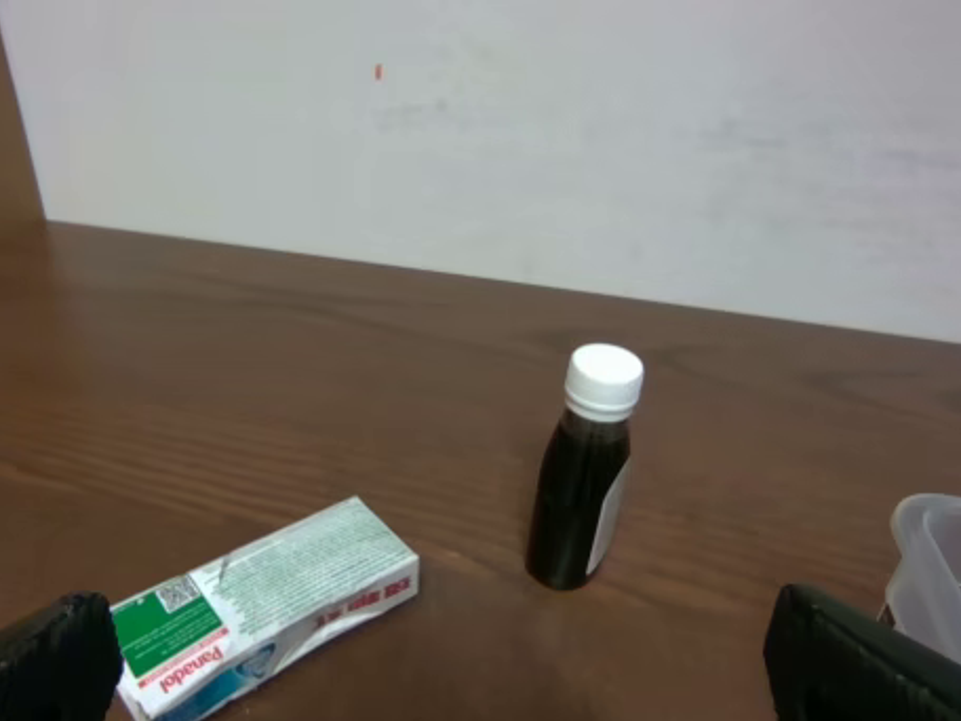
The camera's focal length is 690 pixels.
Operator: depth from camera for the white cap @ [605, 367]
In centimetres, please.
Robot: Looks like 27.1 centimetres.
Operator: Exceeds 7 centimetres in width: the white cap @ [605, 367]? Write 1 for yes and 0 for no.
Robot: 0
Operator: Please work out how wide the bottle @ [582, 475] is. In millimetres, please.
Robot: 35 millimetres or so.
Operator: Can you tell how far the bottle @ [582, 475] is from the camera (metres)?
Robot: 0.287 metres.
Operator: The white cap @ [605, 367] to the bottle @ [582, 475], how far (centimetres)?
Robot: Close to 4.8 centimetres.
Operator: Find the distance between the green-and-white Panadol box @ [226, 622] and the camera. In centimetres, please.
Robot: Looks like 25.6 centimetres.
